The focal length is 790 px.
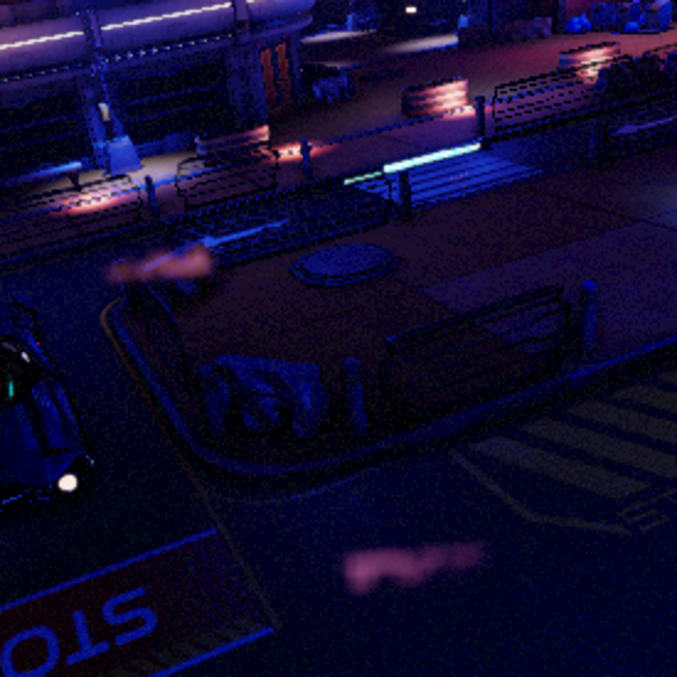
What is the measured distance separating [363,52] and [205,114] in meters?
18.7

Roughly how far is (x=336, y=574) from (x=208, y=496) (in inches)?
87.4

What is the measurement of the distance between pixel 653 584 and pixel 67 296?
12857 mm

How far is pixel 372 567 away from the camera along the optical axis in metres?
8.19

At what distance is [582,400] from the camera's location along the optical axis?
10.8 m

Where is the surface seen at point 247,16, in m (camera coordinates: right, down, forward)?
(-3.07, -10.27, 25.97)

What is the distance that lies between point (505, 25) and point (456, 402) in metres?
33.7

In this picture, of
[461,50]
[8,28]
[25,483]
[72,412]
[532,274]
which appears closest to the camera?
[25,483]

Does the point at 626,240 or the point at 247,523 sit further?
the point at 626,240

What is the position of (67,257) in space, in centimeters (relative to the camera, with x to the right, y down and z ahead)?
(-669, -194, 1890)

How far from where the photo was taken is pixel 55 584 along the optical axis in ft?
27.4

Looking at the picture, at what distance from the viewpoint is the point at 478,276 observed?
47.3ft

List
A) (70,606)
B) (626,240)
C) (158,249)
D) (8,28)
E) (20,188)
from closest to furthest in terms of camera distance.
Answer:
1. (70,606)
2. (626,240)
3. (158,249)
4. (8,28)
5. (20,188)

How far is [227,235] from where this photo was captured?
1894cm

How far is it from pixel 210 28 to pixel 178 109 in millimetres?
2894

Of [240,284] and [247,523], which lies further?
[240,284]

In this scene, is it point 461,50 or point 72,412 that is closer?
point 72,412

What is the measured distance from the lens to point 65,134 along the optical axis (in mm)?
25818

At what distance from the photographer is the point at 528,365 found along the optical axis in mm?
11346

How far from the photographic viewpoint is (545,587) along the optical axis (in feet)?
25.4

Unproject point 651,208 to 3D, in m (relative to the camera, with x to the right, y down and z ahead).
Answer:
(6.13, -2.53, 16.59)

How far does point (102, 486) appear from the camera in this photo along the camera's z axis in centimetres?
999

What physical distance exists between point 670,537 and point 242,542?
14.7ft
